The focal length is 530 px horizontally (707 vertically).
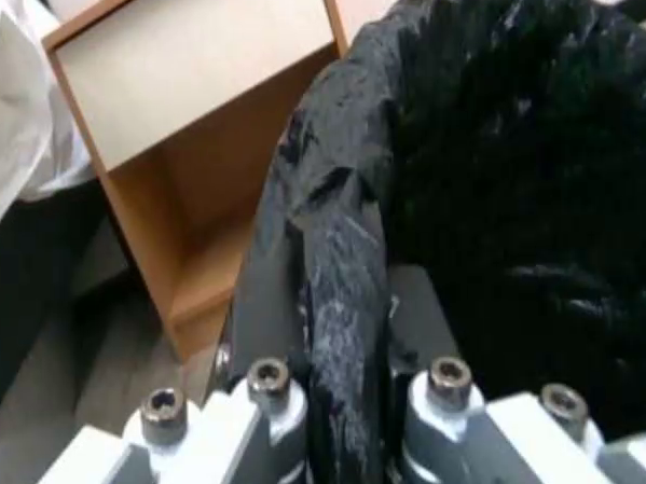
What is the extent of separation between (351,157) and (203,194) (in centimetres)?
104.5

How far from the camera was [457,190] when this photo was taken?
0.193 meters

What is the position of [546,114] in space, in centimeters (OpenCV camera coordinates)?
(7.6, -3.3, 18.8)

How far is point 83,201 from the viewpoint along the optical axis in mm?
900

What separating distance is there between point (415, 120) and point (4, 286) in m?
0.620

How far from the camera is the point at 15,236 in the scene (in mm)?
659

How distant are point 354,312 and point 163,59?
2.294ft

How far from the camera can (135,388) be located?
2.888ft

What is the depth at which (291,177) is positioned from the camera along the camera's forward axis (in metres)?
0.131

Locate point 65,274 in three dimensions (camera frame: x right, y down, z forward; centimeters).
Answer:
(-40.0, 3.7, 78.3)

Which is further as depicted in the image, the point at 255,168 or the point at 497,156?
the point at 255,168

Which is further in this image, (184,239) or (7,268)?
(184,239)

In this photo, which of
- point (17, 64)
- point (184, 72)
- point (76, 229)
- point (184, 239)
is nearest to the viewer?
point (17, 64)

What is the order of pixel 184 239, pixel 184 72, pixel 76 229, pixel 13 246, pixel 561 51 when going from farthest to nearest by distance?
pixel 184 239 > pixel 76 229 > pixel 184 72 > pixel 13 246 > pixel 561 51

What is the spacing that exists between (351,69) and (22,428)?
659mm

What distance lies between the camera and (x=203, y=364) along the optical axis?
85.8 cm

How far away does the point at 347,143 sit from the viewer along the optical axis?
0.405ft

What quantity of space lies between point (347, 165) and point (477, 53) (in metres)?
0.074

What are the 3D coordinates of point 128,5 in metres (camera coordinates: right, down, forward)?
(-0.266, -0.243, 0.703)

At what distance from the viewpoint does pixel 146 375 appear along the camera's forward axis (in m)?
0.898

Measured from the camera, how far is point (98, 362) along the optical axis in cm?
100.1

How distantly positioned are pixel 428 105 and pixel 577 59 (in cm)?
5.4

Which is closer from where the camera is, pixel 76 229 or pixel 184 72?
pixel 184 72
